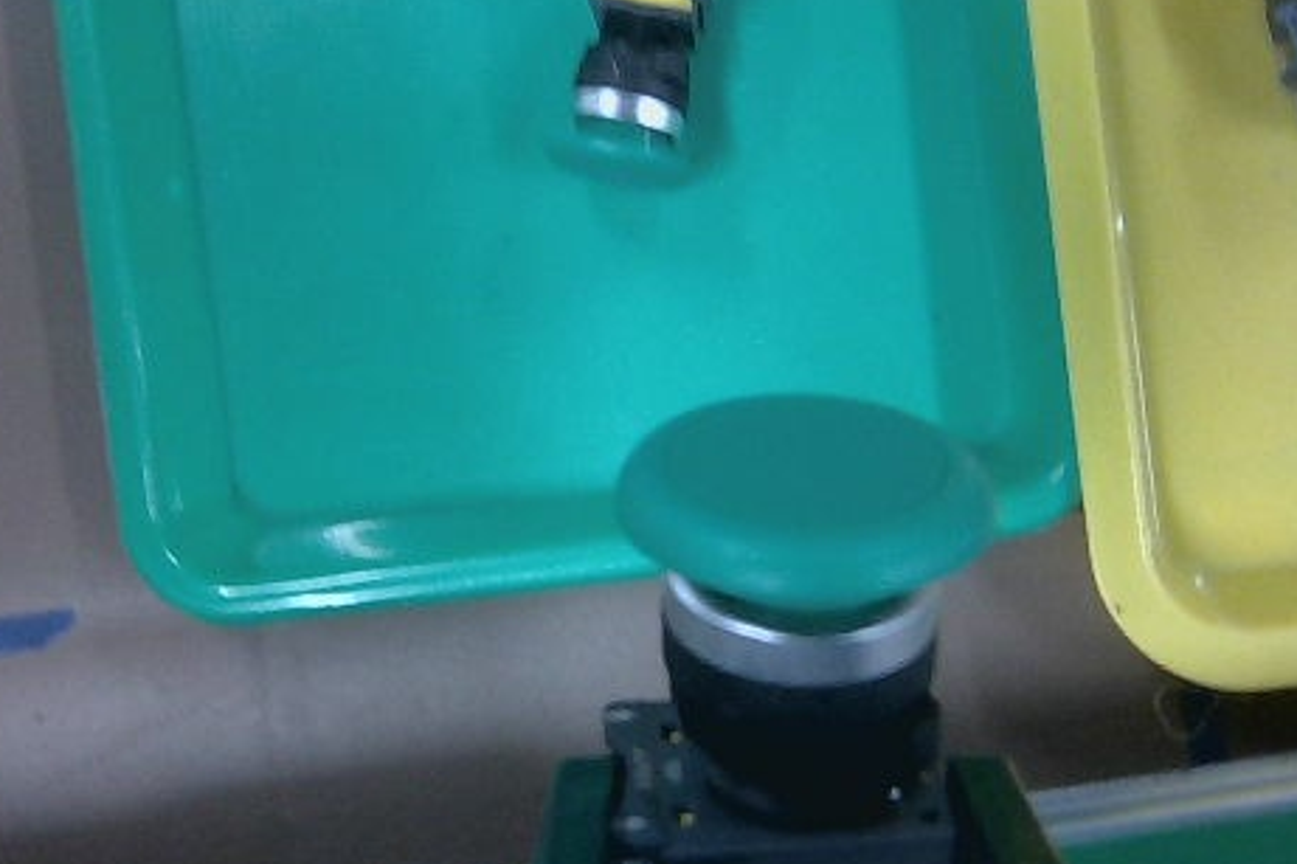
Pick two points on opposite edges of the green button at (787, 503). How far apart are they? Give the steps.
Real size ~ 4.0 cm
Edge pixels: (620, 503), (988, 503)
Size in the image = 988 - 620 = 368 px
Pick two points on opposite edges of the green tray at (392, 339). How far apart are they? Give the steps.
Real size ~ 24.2 cm
Edge pixels: (78, 162), (1028, 54)
Size in the image = sqrt((1028 - 78)**2 + (162 - 54)**2) = 956 px
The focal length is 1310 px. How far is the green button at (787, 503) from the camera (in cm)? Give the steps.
Depth = focal length * real size / size in the image = 1310 * 4.0 / 368 = 14.2 cm
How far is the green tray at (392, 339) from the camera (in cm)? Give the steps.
Depth = focal length * real size / size in the image = 1310 * 24.2 / 956 = 33.2 cm
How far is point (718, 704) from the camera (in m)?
0.14
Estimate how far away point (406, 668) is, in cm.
35.7
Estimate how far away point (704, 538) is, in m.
0.13
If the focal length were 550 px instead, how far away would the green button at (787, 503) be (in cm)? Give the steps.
Depth = focal length * real size / size in the image = 550 * 4.0 / 368 = 6.0 cm
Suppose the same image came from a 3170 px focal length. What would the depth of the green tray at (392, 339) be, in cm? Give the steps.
Depth = focal length * real size / size in the image = 3170 * 24.2 / 956 = 80.2 cm
